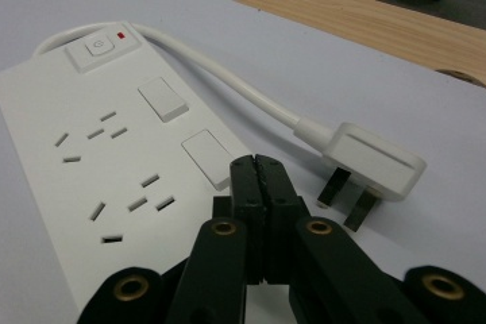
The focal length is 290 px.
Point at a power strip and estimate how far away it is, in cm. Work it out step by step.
Location: (127, 147)
Endpoints: (33, 193), (213, 116)
Apparent size = sqrt((213 - 33)**2 + (193 - 116)**2) = 196 px
Physical size ~ 8.3 cm
Distance = focal length * physical size / apparent size = 290 * 8.3 / 196 = 12.3 cm
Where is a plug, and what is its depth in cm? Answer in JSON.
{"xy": [371, 164], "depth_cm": 11.1}
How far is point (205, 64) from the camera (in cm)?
16.9
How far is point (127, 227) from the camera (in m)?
0.11
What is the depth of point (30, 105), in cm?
14.8
